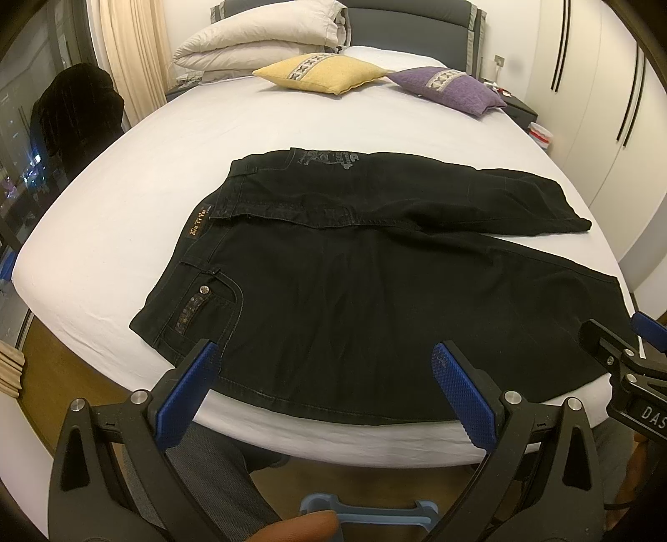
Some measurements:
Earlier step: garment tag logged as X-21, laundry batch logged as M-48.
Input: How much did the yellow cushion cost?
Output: Can't tell from the photo.
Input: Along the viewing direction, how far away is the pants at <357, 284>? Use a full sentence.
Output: From where the picture was taken, the pants at <357, 284> is about 24.7 cm away.
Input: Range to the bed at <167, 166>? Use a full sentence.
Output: The bed at <167, 166> has a depth from the camera of 48.6 cm.
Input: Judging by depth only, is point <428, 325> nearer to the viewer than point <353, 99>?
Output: yes
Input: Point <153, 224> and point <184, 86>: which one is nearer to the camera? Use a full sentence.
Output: Between point <153, 224> and point <184, 86>, the one closer to the camera is point <153, 224>.
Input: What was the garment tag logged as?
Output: The garment tag was logged as X-21.
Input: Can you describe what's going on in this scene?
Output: A dark garment is spread out on a bed with a white sheet, with cushions and folded bedding near the headboard. Black gripper jaws with blue pads reach in from the bottom of the view, and someone's legs are partly visible below the bed's edge.
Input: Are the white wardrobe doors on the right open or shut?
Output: The wardrobe doors are shut.
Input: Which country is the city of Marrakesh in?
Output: Marrakesh is in Morocco.
